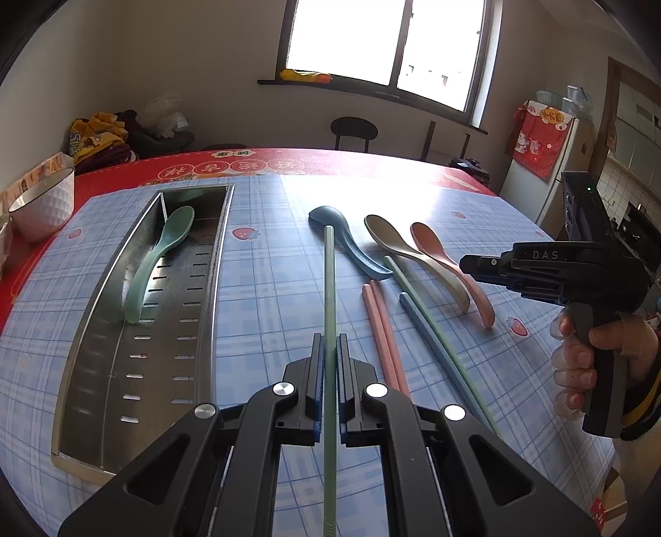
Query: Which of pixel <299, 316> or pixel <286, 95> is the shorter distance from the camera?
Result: pixel <299, 316>
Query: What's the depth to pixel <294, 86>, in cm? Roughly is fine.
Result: around 99 centimetres
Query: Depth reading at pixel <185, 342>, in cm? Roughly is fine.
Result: around 15 centimetres
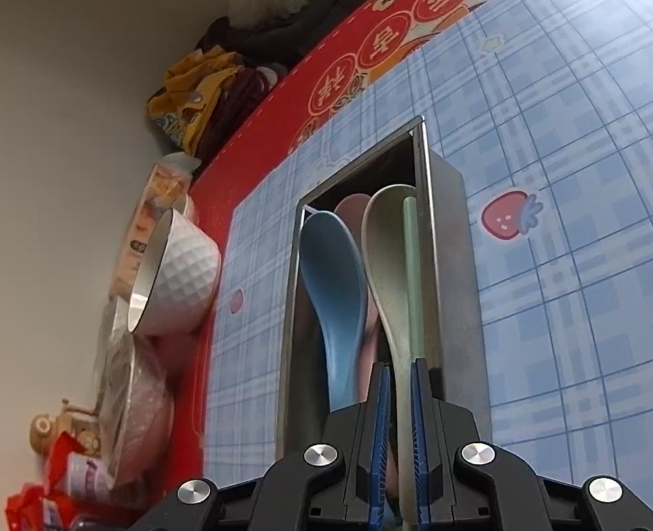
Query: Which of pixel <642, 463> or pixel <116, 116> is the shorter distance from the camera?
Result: pixel <642, 463>
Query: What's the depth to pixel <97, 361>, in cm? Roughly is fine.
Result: around 63 centimetres
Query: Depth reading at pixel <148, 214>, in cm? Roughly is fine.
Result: around 69 centimetres
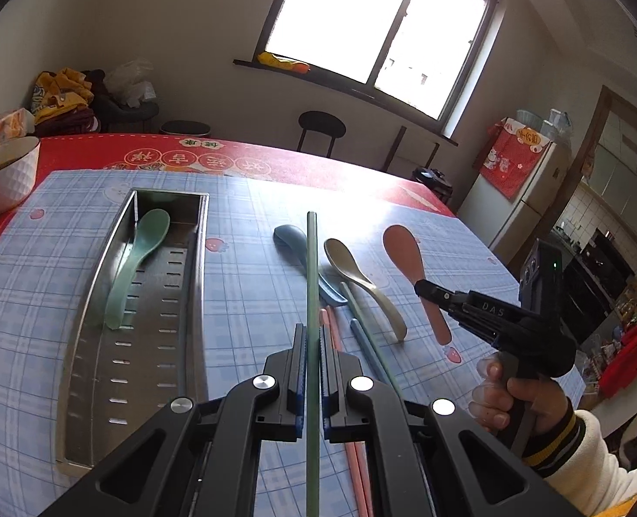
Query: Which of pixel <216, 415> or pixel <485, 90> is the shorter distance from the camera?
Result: pixel <216, 415>
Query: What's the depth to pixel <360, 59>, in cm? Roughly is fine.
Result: around 121 centimetres
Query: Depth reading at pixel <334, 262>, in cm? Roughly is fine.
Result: around 31 centimetres
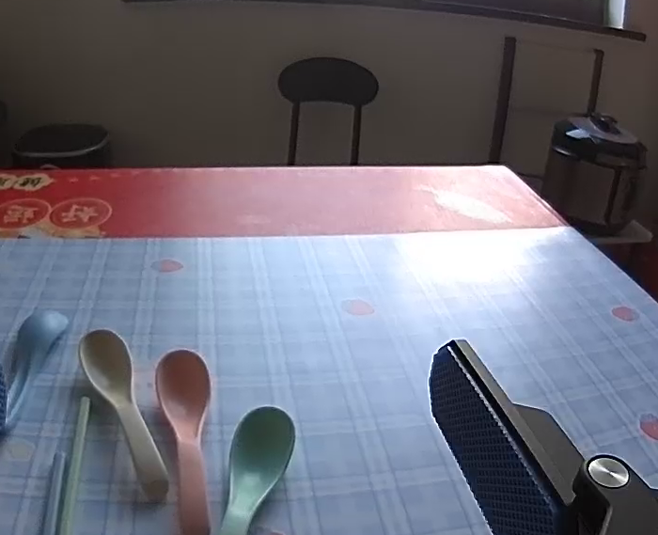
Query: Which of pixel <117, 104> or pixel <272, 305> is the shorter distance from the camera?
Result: pixel <272, 305>
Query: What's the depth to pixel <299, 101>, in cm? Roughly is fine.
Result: around 138 centimetres
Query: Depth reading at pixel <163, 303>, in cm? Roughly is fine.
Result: around 48 centimetres
